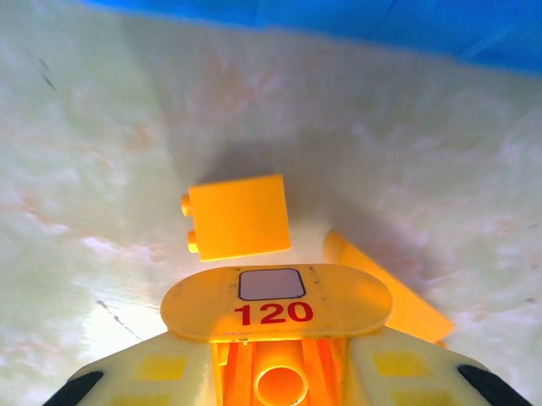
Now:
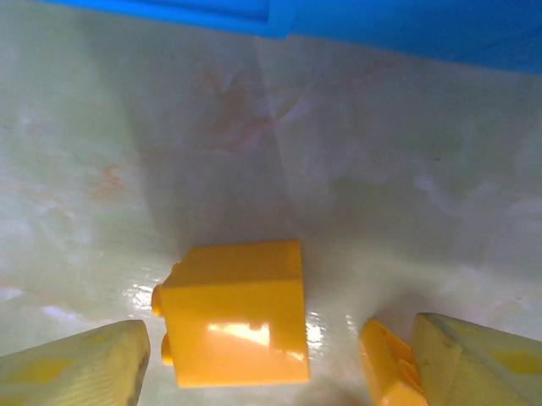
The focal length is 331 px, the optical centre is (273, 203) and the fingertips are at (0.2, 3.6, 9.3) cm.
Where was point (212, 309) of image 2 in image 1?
[224, 202]
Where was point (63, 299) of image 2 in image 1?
[99, 231]
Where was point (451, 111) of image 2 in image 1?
[373, 79]
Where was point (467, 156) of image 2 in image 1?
[385, 110]
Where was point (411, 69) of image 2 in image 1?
[346, 52]
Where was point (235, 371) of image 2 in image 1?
[240, 247]
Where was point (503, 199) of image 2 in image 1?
[409, 139]
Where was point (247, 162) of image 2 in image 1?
[240, 120]
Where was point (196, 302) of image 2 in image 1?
[213, 197]
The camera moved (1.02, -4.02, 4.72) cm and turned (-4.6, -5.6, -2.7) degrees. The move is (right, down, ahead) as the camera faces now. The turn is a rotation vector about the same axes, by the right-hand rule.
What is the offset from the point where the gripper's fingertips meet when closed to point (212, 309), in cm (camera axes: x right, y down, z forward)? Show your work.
Match in image 1: (224, 202)
Lens distortion: small
With the camera's turn undone = (224, 202) rotated by (4.6, 5.6, 2.7) degrees = (257, 174)
Parallax in y = 174 - 309 = -135 px
Pixels from centre = 174 - 203 = -29 px
Depth = (focal length × move down - pixels from centre × move ahead) / parallax = (331 × (-4.02) - (-29) × 4.72) / (-135) = (-1330.62 - (-136.88)) / (-135) = -1193.74 / (-135) = 8.8 cm
Right of the camera = (x - centre x) × depth / focal length = (212 - 273) × 8.8 / 331 = -1.6 cm
Down from the camera = (y - centre y) × depth / focal length = (309 - 203) × 8.8 / 331 = 2.8 cm
Offset = (right, down, depth) - fingertips = (-1.6, 2.8, 8.8) - (0.2, 3.6, 9.3) = (-1.8, -0.8, -0.5) cm
Between the fingers? yes
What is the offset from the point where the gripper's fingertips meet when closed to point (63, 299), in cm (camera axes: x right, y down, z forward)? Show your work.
Match in image 1: (99, 231)
Lens distortion: small
With the camera's turn undone = (99, 231) rotated by (4.6, 5.6, 2.7) degrees = (138, 197)
Parallax in y = 197 - 299 = -102 px
Pixels from centre = 197 - 203 = -6 px
Depth = (focal length × move down - pixels from centre × move ahead) / parallax = (331 × (-4.02) - (-6) × 4.72) / (-102) = (-1330.62 - (-28.32)) / (-102) = -1302.3 / (-102) = 12.8 cm
Right of the camera ≈ -8.3 cm
Down from the camera ≈ 3.8 cm
Offset = (right, down, depth) - fingertips = (-8.3, 3.8, 12.8) - (0.2, 3.6, 9.3) = (-8.5, 0.2, 3.5) cm
Between the fingers? no
